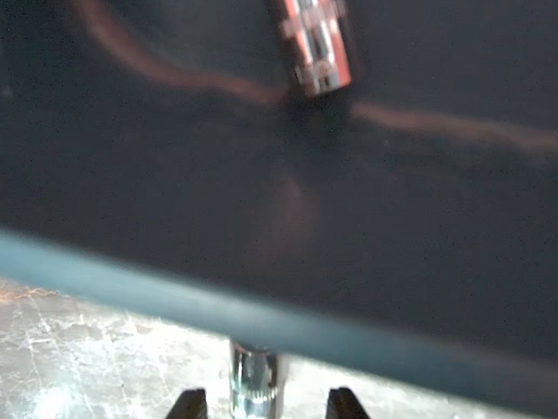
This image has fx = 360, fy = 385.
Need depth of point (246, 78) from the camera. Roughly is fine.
Roughly 0.09 m from the viewpoint.
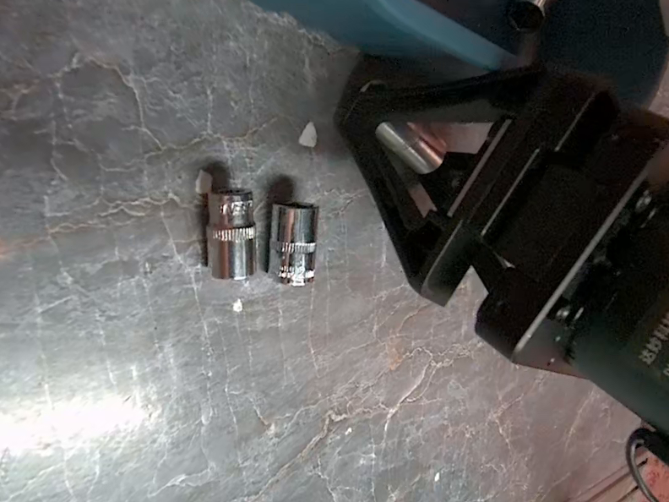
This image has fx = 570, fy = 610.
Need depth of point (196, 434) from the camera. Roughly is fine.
Roughly 0.19 m from the viewpoint.
